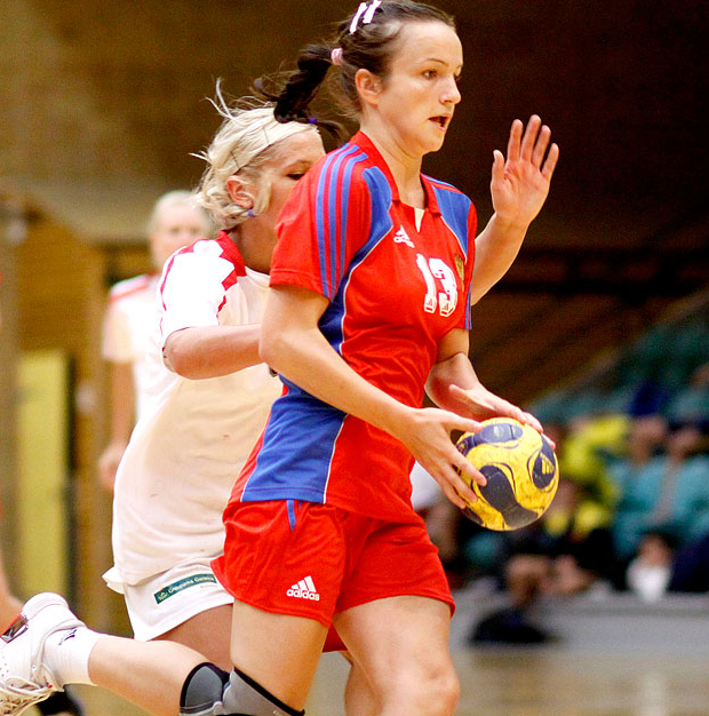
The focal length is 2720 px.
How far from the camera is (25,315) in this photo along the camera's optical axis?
2805cm

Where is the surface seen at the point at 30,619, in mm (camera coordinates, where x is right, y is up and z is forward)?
(-694, -560, 5819)

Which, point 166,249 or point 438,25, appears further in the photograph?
point 166,249

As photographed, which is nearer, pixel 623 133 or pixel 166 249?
pixel 166 249

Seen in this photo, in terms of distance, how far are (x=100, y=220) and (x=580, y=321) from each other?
6.08 m

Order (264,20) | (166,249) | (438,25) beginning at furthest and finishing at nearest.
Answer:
(264,20)
(166,249)
(438,25)

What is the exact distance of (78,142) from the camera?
71.3 feet

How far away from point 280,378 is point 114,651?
670 mm

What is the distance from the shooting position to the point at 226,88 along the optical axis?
2253cm

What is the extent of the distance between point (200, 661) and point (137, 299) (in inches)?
213

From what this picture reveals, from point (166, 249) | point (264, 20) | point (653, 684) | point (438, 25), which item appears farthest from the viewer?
point (264, 20)

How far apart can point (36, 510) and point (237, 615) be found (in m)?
21.4

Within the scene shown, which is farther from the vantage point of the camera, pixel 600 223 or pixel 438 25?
pixel 600 223

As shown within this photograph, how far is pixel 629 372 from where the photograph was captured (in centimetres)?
2408

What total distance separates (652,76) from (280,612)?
1963cm

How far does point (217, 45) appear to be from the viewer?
2186 cm

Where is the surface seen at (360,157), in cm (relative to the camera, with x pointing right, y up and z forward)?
(1, 36, 493)

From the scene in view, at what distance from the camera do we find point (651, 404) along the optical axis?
21590 millimetres

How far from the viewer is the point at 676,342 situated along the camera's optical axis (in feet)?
80.0

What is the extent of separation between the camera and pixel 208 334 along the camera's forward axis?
5.22 meters

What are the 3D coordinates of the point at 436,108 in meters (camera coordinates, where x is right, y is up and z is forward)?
(0.15, 0.45, 4.92)

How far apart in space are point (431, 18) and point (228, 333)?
71cm

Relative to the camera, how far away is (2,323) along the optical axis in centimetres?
2169
